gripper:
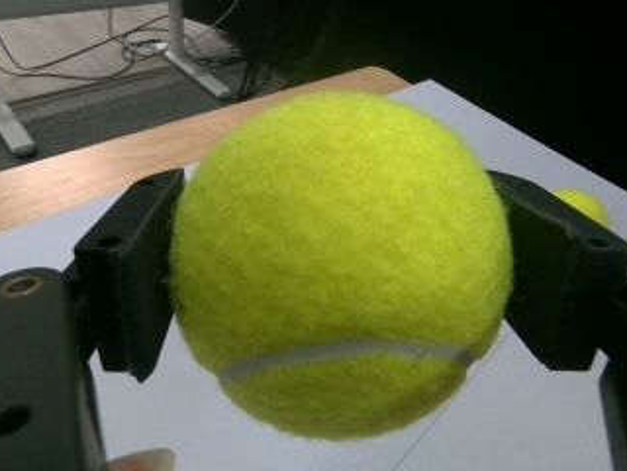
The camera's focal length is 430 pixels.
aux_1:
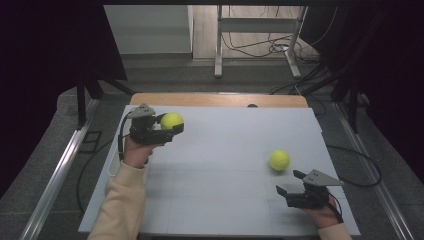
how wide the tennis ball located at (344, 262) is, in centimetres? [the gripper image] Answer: about 5.2 centimetres
